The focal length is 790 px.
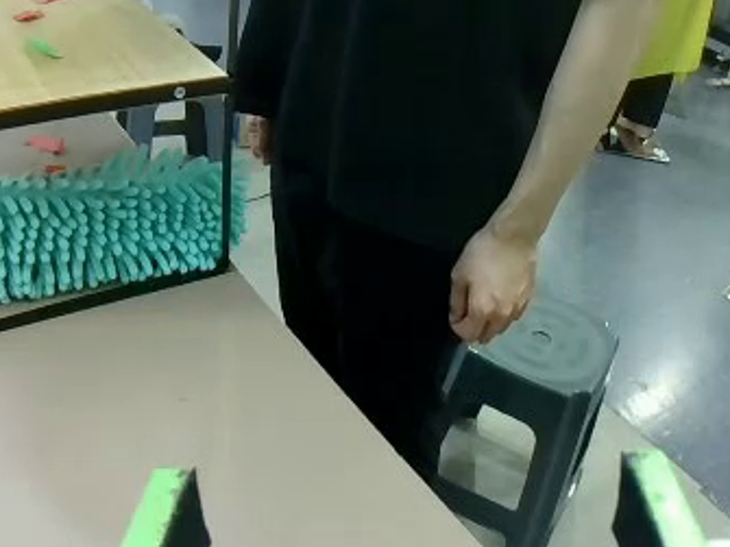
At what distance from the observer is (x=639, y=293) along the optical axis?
2.282m

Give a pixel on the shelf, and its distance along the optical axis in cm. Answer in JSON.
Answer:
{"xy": [42, 38], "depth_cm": 53.5}

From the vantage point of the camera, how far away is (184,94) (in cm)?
49.7

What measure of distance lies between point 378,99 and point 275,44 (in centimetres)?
16.5

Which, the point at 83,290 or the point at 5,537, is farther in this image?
the point at 83,290

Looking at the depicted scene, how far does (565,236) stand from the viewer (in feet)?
8.231

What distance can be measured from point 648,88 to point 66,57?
300.4 centimetres

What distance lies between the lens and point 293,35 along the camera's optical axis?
2.507 ft

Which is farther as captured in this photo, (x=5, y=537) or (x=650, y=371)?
(x=650, y=371)

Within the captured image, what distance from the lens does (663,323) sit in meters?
2.159

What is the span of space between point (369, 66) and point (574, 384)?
74.1cm

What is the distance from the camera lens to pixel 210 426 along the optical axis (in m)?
0.471

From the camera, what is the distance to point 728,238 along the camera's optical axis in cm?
265.7

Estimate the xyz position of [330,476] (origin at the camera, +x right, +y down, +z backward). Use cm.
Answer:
(-2.1, 12.0, -45.2)

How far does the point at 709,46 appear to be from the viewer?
449.6cm

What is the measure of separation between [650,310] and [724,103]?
2.356 m

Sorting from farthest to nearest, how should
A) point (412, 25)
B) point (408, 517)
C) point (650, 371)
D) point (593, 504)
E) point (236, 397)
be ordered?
point (650, 371) > point (593, 504) > point (412, 25) > point (236, 397) > point (408, 517)

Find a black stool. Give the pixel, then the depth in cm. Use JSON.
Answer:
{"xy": [521, 389], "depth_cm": 123.6}

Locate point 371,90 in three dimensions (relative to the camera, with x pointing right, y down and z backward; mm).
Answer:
(5, -161, -676)
